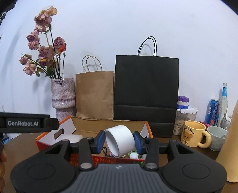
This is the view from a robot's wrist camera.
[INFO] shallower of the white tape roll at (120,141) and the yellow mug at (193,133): The white tape roll.
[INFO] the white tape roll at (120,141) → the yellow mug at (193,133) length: 33.7 cm.
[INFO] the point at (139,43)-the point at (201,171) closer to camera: The point at (201,171).
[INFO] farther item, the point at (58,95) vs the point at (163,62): The point at (58,95).
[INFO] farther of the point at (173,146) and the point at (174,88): The point at (174,88).
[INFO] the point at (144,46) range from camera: 46.5 cm.
